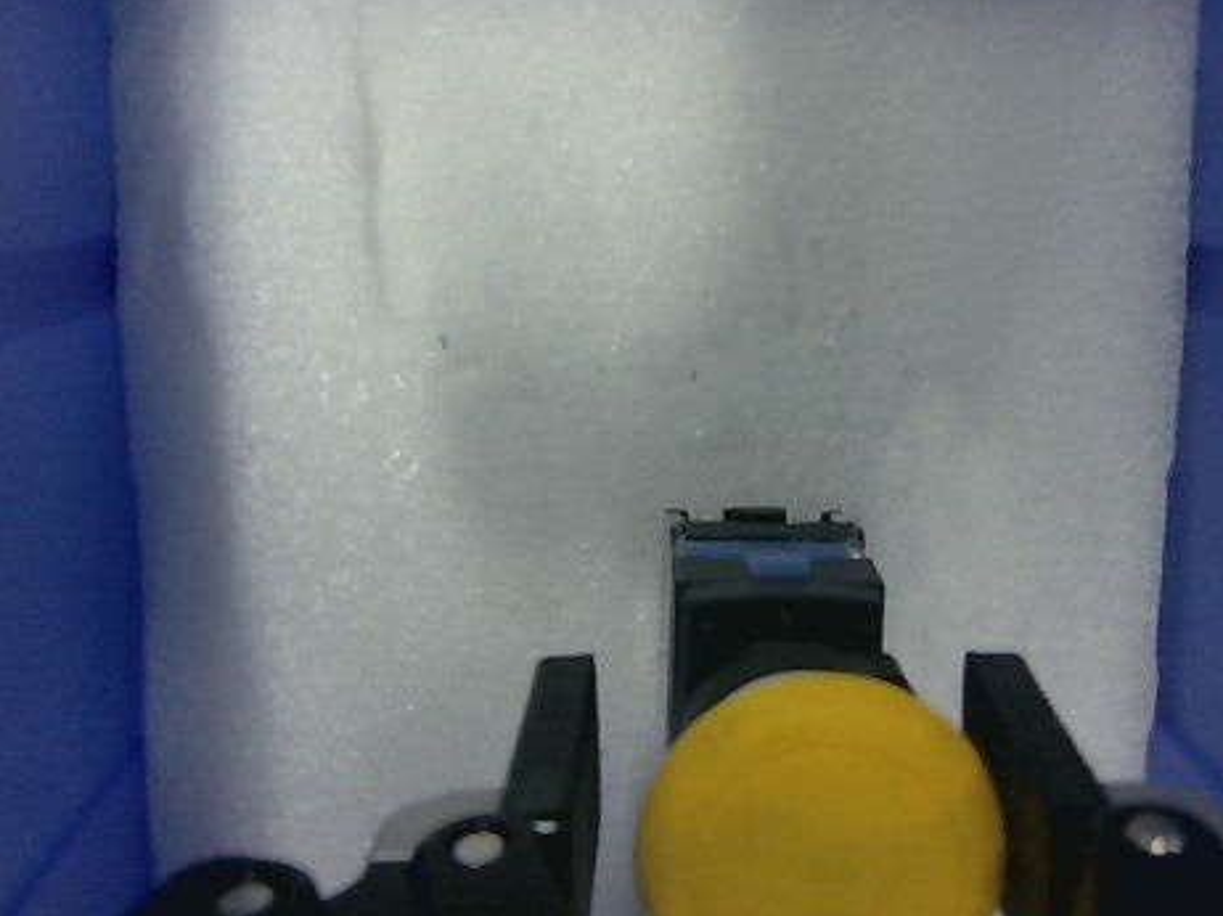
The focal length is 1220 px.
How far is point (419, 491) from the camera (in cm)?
20.7
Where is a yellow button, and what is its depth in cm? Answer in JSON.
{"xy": [819, 800], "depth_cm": 12.6}
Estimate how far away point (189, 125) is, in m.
0.195
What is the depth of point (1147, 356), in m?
0.211
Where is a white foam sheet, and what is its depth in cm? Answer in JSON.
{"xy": [549, 226], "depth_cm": 20.2}
